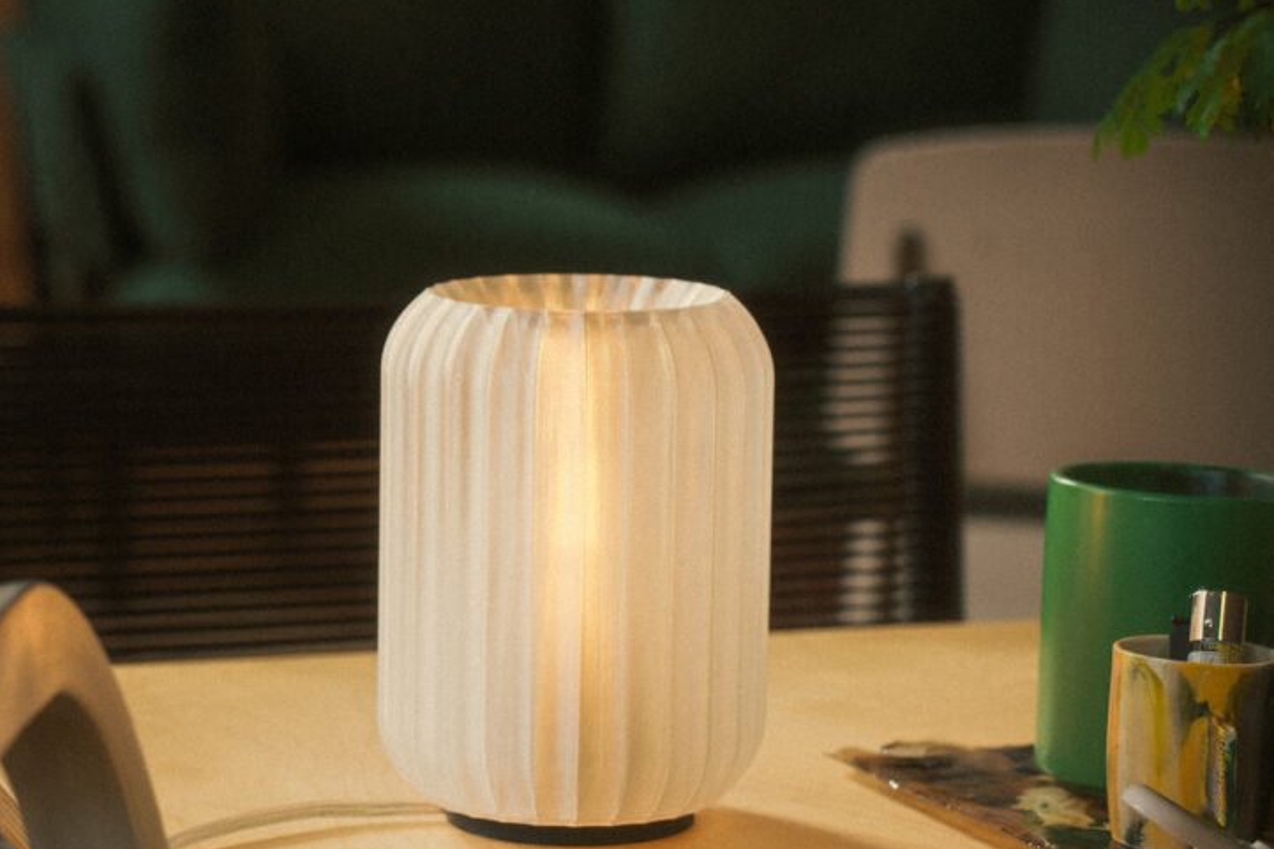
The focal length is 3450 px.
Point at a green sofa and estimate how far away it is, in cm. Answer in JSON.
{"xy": [514, 66], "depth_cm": 419.1}
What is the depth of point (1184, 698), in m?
1.30
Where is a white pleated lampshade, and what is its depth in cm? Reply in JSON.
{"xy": [576, 549], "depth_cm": 133.5}
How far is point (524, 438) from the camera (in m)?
1.33
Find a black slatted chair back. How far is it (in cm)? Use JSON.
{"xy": [293, 459], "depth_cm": 182.1}
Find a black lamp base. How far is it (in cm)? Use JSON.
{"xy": [572, 830], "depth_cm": 134.5}
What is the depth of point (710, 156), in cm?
429.6
